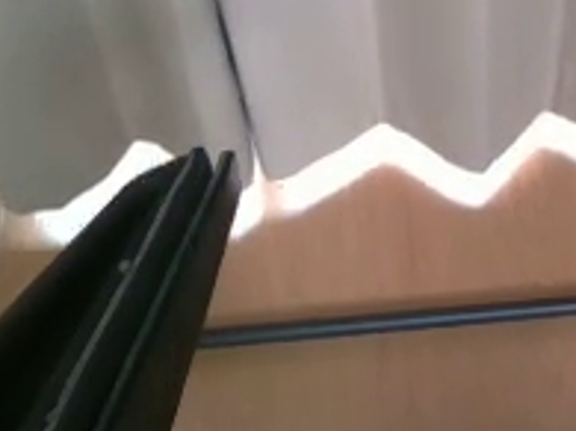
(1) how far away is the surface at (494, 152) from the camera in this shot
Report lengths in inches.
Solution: 39.5
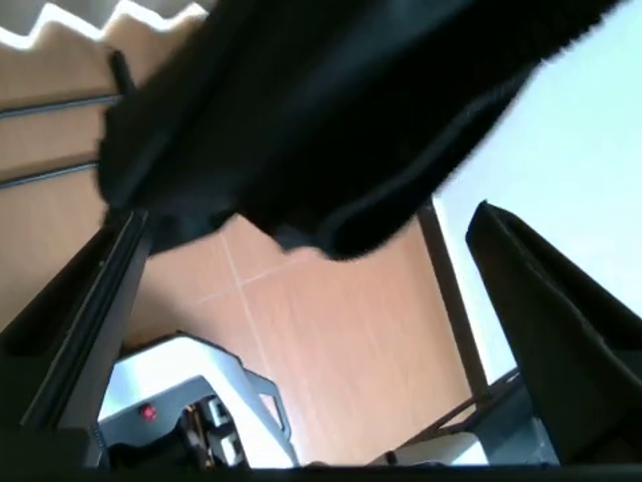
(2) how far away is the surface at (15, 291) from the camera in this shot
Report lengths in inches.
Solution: 37.6
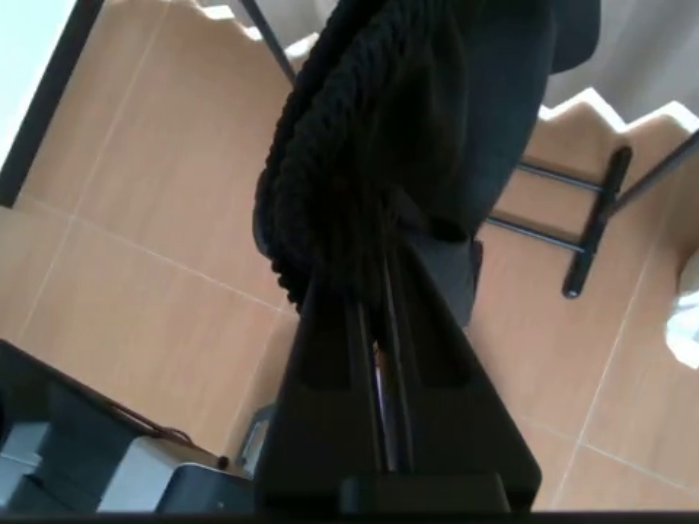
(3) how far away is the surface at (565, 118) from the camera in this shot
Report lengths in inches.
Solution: 50.4
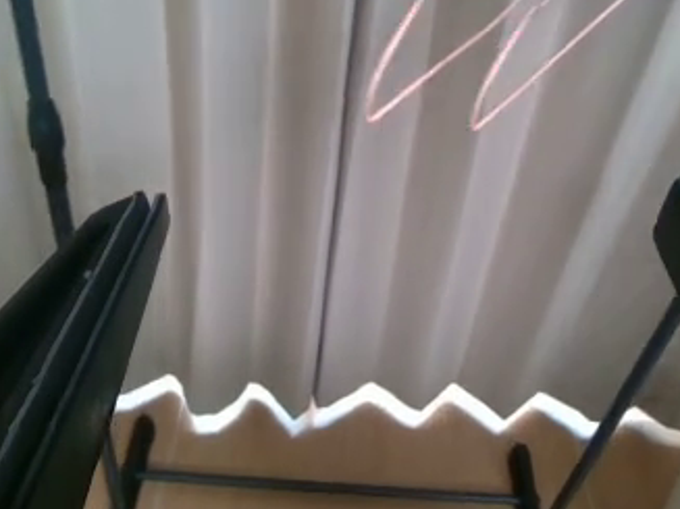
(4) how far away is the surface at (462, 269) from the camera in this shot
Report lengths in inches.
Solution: 46.5
